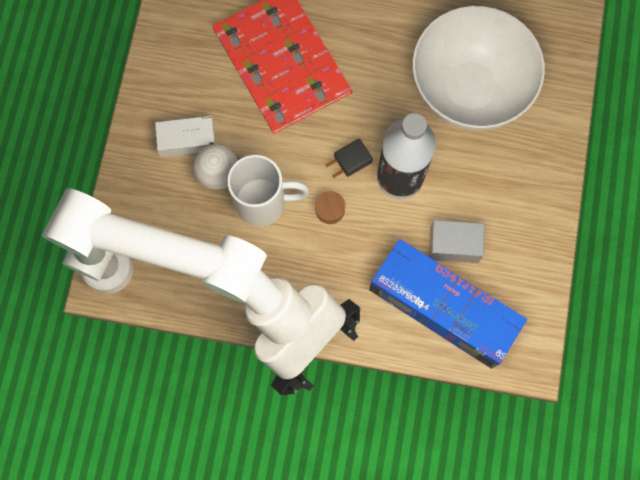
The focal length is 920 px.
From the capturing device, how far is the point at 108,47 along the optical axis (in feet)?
7.21

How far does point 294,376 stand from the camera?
3.659 feet

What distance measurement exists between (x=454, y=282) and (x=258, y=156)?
1.029 ft

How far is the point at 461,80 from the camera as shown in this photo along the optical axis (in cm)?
137.3

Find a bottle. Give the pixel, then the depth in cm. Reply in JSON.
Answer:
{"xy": [405, 157], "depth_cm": 117.7}

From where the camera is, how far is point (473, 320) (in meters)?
1.22

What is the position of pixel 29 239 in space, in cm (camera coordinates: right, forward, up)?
(-66.0, 208.6, 0.1)

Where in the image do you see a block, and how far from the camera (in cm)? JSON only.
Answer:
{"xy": [456, 241], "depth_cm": 127.0}

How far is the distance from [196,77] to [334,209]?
0.30 metres

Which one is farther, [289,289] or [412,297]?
[412,297]

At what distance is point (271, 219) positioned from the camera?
1304mm

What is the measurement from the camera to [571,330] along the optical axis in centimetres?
203.6

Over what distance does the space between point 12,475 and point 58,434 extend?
0.13 m

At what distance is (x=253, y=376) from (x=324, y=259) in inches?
30.16

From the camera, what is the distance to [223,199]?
1.33 metres

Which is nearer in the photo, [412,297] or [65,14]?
[412,297]

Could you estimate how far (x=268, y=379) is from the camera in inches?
79.16

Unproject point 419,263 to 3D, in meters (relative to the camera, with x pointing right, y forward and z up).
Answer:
(0.134, 1.241, -0.032)

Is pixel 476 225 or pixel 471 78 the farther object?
pixel 471 78
